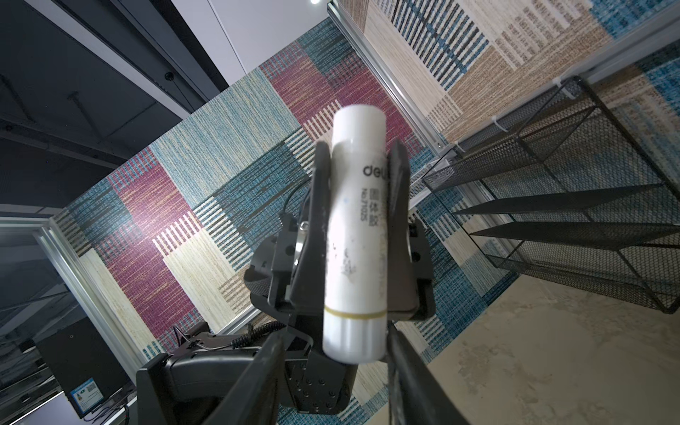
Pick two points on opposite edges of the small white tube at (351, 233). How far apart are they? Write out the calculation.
Actual size ~ 2.4 cm
Edges: (326, 233), (388, 235)
Size in pixels = sqrt((388 - 326)**2 + (235 - 233)**2) = 62 px
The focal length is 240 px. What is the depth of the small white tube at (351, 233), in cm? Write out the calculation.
Depth = focal length * actual size / size in pixels = 240 * 2.4 / 62 = 9.3 cm
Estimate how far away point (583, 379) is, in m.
0.384
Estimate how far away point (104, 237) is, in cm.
67.0
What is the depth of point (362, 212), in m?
0.089
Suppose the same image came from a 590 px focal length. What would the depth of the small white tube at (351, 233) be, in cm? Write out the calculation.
Depth = focal length * actual size / size in pixels = 590 * 2.4 / 62 = 22.8 cm
